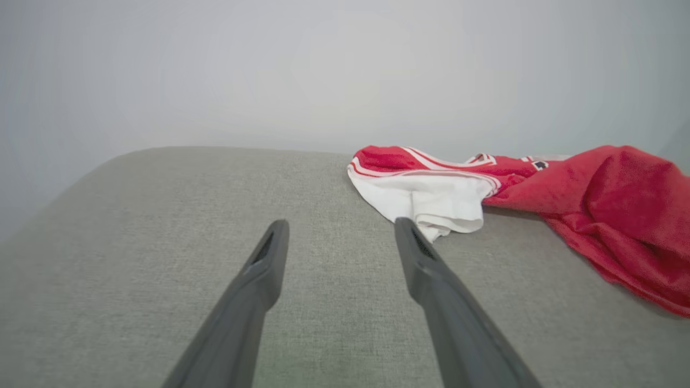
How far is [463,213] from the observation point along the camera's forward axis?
0.231 m

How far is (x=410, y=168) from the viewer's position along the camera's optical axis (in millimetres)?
304

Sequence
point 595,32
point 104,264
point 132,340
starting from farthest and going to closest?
point 595,32 → point 104,264 → point 132,340

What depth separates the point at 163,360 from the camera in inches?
6.08

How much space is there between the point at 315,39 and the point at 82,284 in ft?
1.299

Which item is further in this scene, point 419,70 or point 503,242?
point 419,70

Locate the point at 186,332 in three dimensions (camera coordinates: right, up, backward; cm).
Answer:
(-10.0, -9.3, -16.8)

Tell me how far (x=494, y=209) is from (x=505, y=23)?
0.313 metres

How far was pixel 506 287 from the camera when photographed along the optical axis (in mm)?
201

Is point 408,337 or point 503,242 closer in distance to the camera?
point 408,337

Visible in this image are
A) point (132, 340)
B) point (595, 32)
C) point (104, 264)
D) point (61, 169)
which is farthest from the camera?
point (61, 169)

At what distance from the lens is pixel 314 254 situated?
21.9 cm

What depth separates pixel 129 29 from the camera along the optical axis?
1.260ft

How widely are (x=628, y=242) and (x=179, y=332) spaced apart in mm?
350

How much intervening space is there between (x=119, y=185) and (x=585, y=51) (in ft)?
2.336

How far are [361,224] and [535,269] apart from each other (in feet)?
0.491

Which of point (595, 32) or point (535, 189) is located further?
point (595, 32)

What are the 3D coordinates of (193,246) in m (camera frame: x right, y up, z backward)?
(-0.126, -0.049, -0.224)

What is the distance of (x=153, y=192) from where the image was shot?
0.286 metres

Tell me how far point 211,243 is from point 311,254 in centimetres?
8.7

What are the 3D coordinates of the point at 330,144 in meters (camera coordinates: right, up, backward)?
(-0.023, 0.083, -0.506)

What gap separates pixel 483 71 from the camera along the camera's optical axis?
43.8 cm

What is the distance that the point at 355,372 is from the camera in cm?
15.3
